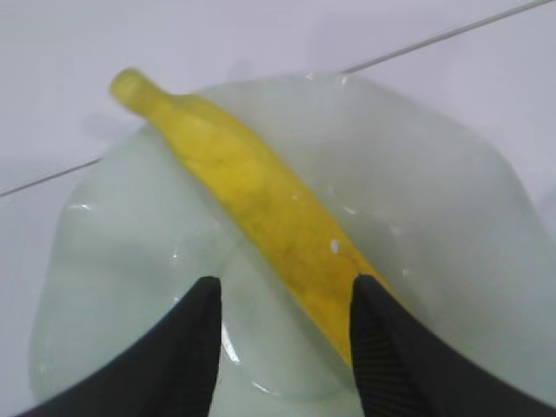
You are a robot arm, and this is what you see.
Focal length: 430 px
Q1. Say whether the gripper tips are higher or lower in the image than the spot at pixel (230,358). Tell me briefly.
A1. In the image, the gripper tips appear higher than the spot at pixel (230,358).

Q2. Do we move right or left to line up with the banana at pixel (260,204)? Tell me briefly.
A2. Left for the banana at pixel (260,204).

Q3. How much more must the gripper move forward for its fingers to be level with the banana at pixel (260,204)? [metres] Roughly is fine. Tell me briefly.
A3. Estimated 0.08 metres.

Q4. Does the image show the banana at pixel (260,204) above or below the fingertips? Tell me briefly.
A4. In the image, the banana at pixel (260,204) is above the fingertips.

